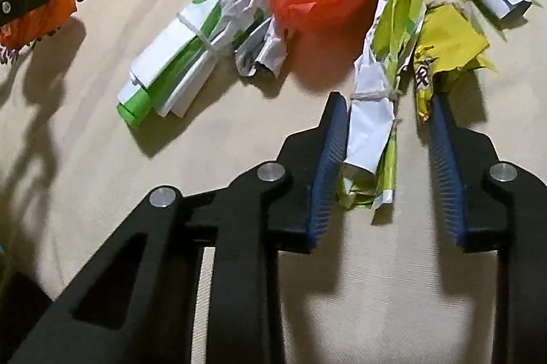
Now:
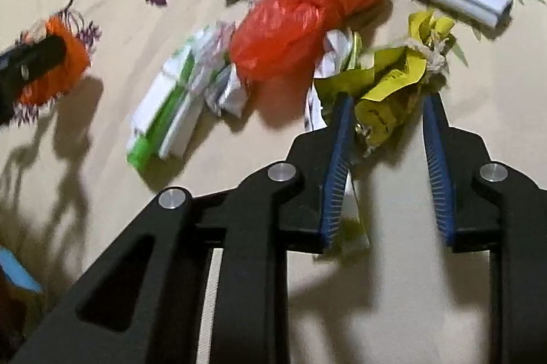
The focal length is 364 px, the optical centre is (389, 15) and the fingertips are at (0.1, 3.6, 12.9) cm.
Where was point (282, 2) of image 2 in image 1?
out of view
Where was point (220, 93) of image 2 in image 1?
[256, 47]
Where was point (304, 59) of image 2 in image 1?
[361, 7]
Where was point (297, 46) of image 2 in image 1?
out of view
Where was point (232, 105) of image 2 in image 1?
[270, 61]
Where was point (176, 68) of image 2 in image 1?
[199, 18]
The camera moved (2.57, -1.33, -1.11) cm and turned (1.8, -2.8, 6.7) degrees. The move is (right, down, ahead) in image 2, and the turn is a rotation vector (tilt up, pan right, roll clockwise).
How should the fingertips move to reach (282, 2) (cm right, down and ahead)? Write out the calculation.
Match in image 1: out of view, so can't triangulate
Estimated depth ~ 15.6 cm
Right of the camera = (x - centre x) * depth / focal length = (282 - 389) * 15.6 / 364 = -4.6 cm
Down from the camera = (y - centre y) * depth / focal length = (2 - 15) * 15.6 / 364 = -0.6 cm
From the fingertips = (right, down, depth) - fingertips = (-4.6, -0.6, 15.6) - (0.1, 3.6, 12.9) = (-4.7, -4.2, 2.7) cm
If I closed now, would that point be between the fingertips? no
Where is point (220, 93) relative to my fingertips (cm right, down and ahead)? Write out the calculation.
Match in image 1: (256, 47)
Lens distortion: too large to triangulate
Estimated depth ~ 15.8 cm
Right of the camera ~ -8.0 cm
Down from the camera ~ 3.7 cm
From the fingertips = (right, down, depth) - fingertips = (-8.0, 3.7, 15.8) - (0.1, 3.6, 12.9) = (-8.1, 0.1, 2.9) cm
If I closed now, would that point be between the fingertips? no
